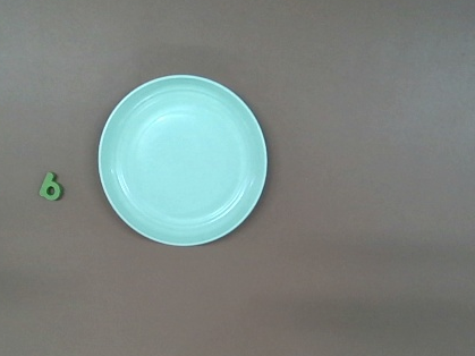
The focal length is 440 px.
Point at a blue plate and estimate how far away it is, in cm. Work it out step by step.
Location: (181, 143)
Endpoints: (183, 75), (183, 245)
Apparent size = 245 - 75 = 170 px
Real size ~ 20.0 cm
Depth = focal length * real size / apparent size = 440 * 20.0 / 170 = 51.8 cm
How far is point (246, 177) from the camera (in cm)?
53.0
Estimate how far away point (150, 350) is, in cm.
60.1
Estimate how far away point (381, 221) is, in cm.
55.0
